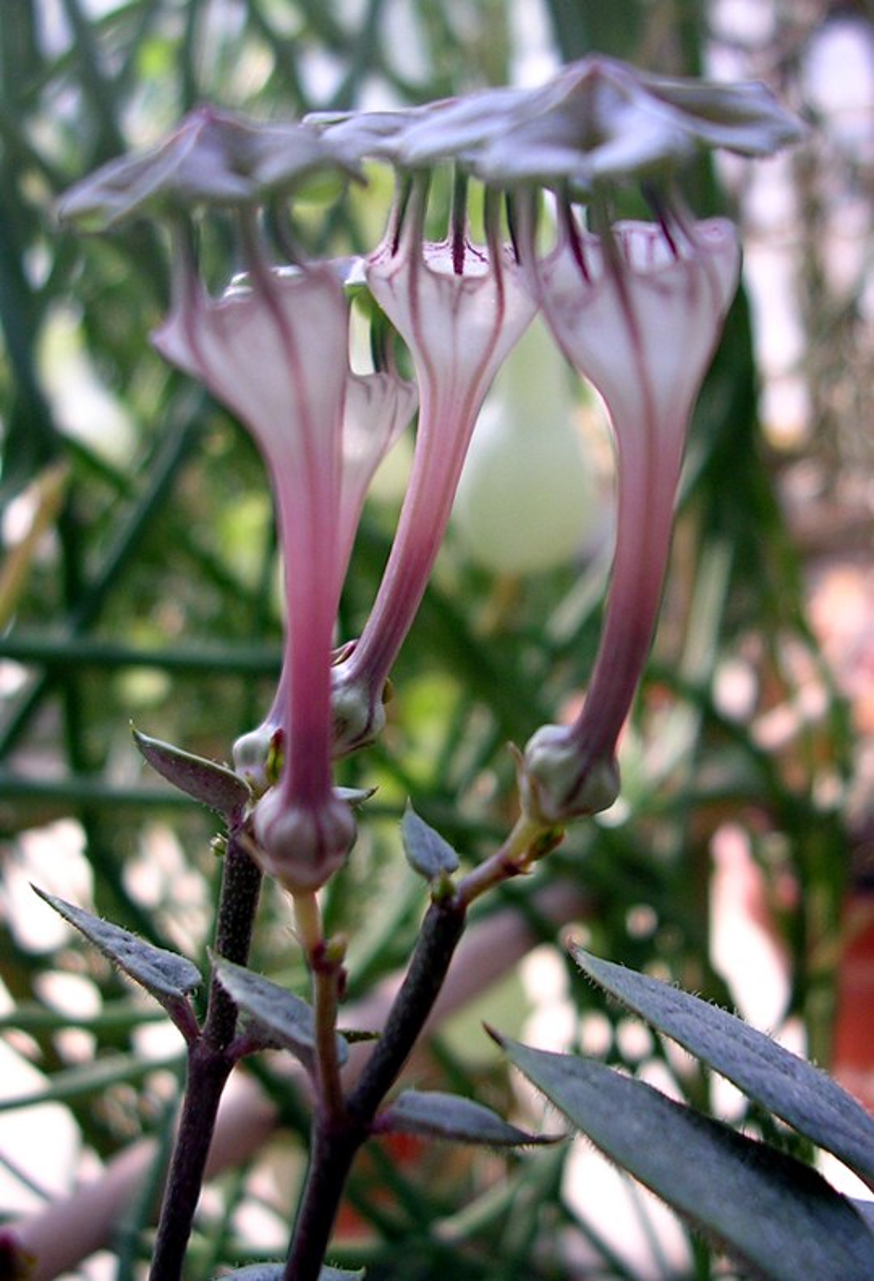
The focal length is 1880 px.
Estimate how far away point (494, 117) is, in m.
0.116
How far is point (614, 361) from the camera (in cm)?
12.7
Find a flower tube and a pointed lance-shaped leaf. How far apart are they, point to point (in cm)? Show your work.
Flower tube: pixel (305, 470), depth ≈ 12.5 cm
Pointed lance-shaped leaf: pixel (453, 1121), depth ≈ 12.1 cm
Difference in the image plane ≈ 4.3 cm
Depth difference = 12.5 - 12.1 = 0.4 cm
Straight-line distance = √(difference in the image plane² + depth difference²) = √(4.3² + 0.4²) = 4.3 cm
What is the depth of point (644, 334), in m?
0.127
